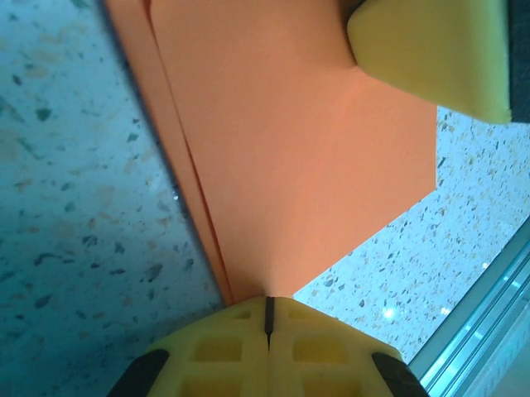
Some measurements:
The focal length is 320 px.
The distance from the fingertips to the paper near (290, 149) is 4.8 cm.
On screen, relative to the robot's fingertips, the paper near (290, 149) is higher.
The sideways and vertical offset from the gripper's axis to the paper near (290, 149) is 0.5 cm right and 4.6 cm up.
